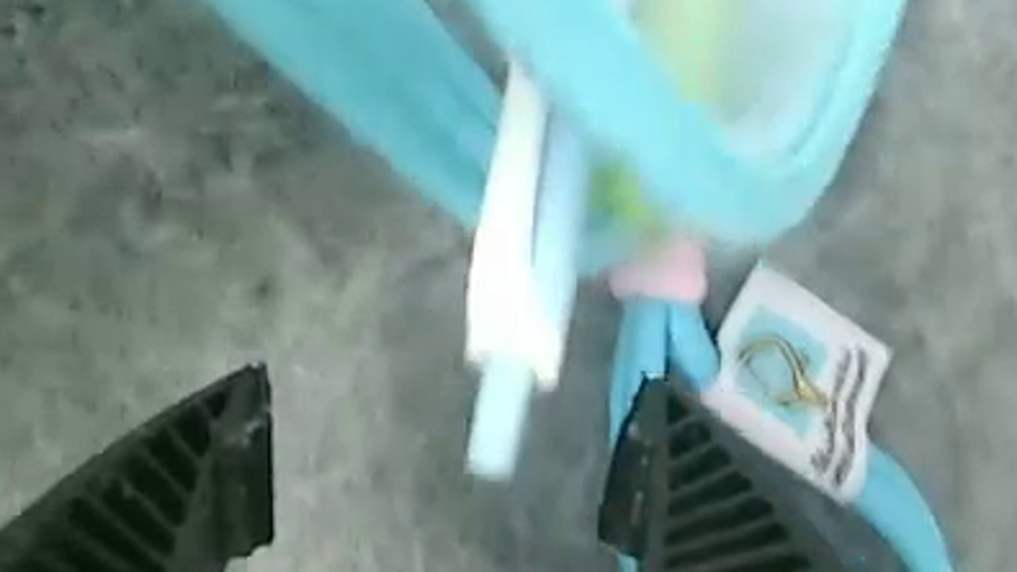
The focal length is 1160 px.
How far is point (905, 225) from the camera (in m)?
0.20
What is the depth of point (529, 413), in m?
0.19
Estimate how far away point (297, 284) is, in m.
0.18
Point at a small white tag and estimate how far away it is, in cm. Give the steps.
Position in the image: (799, 380)
Edges: (721, 327), (866, 425)
Apparent span = √((866 - 721)² + (425 - 327)²) = 175 px
Real span ≈ 3.0 cm
Depth = focal length · real span / apparent span = 1160 · 3.0 / 175 = 19.9 cm
